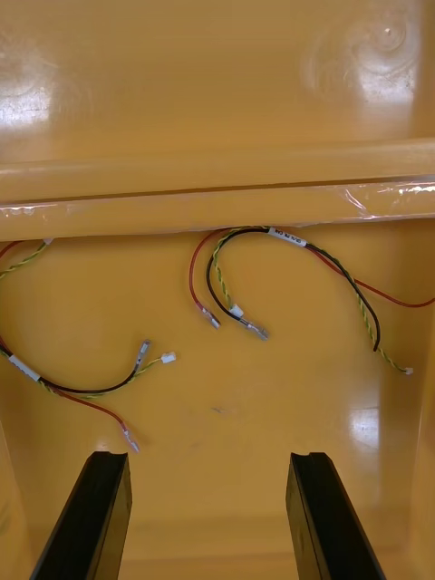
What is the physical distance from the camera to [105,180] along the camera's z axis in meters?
0.147

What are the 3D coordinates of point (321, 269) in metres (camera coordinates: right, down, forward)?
(0.070, -0.013, 0.223)

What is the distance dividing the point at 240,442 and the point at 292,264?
5.26 inches

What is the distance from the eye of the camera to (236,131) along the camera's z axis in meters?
0.200

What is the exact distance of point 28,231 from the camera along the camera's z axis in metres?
0.151

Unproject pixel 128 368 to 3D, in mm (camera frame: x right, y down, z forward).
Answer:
(-54, 53, 239)

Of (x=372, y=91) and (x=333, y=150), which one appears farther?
(x=372, y=91)

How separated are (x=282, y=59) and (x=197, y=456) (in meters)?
0.259

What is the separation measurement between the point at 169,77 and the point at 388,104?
123mm

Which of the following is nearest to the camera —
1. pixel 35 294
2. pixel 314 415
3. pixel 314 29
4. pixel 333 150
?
pixel 333 150

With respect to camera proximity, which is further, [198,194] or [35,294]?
[35,294]

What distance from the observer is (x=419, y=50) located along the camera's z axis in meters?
0.191

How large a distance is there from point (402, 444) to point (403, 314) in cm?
10.2

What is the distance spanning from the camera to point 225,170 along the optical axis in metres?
0.147

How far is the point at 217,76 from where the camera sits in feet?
0.631

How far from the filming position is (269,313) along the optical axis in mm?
230

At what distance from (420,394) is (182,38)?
27.0 cm

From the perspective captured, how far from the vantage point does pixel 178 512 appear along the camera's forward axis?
273 mm

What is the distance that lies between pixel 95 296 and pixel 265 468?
0.174 m

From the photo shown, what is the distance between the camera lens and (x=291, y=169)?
0.147 meters

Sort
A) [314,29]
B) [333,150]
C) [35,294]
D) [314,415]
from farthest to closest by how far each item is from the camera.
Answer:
[314,415]
[35,294]
[314,29]
[333,150]

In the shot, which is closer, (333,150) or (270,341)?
(333,150)

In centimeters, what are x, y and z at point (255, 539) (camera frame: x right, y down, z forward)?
(3.6, 19.9, 28.1)
